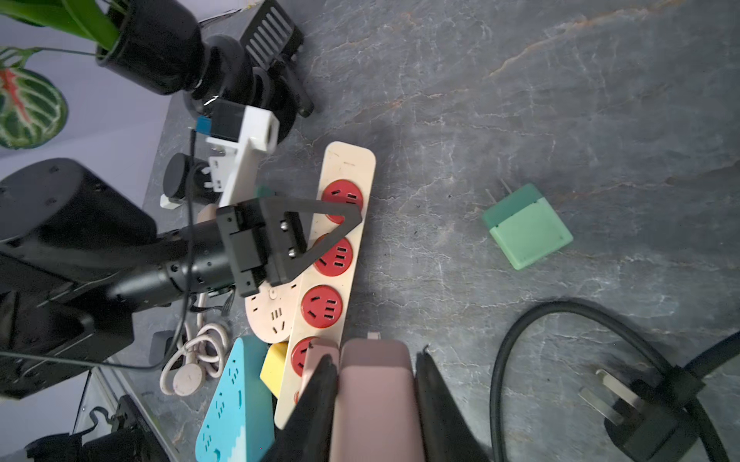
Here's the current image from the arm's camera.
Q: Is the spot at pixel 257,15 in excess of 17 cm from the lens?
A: yes
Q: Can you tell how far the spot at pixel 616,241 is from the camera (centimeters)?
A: 18 cm
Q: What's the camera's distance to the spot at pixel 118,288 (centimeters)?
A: 19 cm
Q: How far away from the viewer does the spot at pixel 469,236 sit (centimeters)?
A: 22 cm
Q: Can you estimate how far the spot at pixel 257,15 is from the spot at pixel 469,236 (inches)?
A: 18 in
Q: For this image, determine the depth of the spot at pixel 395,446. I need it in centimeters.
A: 7 cm
